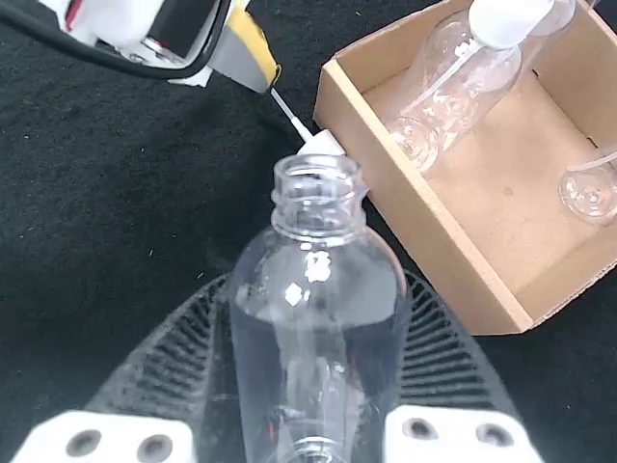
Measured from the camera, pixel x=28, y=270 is 0.219 m away.
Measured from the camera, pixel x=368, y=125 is 0.204 m away.
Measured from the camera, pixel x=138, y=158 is 0.241 m away.
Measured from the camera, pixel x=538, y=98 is 0.273 m away.
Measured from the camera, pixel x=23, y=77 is 0.249 m away.
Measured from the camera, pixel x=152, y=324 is 0.217 m away.
